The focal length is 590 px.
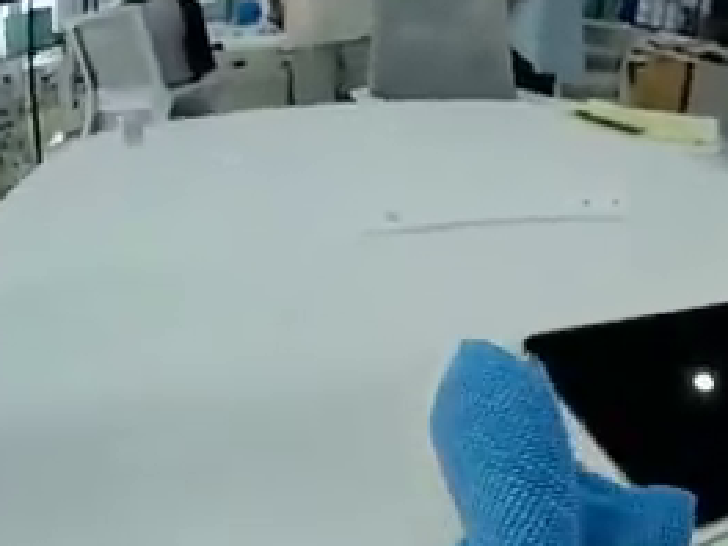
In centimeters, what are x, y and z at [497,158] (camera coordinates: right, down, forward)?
(16.0, -14.4, 70.2)

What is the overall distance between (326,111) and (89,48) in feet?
5.085

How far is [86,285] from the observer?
44.3cm

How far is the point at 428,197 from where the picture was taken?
575 mm

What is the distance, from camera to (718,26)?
16.381ft

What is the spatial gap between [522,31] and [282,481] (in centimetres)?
243.2

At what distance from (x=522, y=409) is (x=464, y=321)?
23.8 centimetres

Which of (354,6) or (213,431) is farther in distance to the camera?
(354,6)

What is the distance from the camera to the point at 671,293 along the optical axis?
0.386 metres

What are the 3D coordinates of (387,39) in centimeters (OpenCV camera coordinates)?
(3.6, -68.1, 162.3)

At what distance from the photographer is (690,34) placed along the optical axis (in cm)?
515.2

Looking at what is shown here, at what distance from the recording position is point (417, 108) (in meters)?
0.999

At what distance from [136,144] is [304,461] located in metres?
0.753

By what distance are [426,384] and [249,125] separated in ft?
2.326

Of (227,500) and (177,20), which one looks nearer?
(227,500)

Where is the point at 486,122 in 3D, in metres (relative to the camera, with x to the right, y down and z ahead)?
(0.186, -0.242, 0.898)

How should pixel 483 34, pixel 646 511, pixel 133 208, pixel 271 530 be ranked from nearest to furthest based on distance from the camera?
pixel 646 511 < pixel 271 530 < pixel 133 208 < pixel 483 34

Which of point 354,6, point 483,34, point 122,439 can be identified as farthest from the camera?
point 354,6

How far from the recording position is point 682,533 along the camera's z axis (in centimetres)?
11.4

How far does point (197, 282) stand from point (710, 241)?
0.452 meters

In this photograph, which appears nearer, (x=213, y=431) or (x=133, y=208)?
(x=213, y=431)

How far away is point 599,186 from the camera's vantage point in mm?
612

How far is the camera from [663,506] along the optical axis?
120 mm
